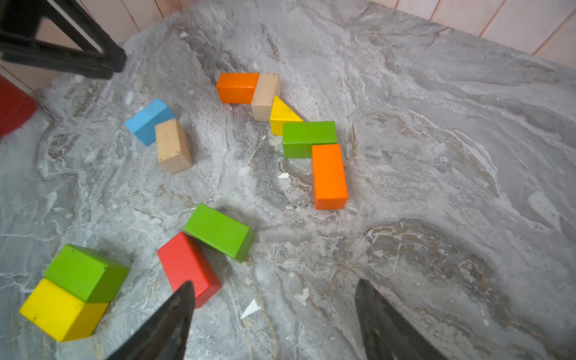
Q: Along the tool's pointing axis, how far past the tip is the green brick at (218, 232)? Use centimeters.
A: 8.4 cm
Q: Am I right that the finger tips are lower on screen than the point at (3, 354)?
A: no
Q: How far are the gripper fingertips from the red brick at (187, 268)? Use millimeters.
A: 117 mm
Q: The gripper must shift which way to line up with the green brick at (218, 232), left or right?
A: left
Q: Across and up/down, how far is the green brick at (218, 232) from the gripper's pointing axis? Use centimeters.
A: left by 5.6 cm, down by 4.0 cm
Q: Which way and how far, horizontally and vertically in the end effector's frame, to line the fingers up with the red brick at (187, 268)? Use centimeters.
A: left by 8.0 cm, down by 5.9 cm
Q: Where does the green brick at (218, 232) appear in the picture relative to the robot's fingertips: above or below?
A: above
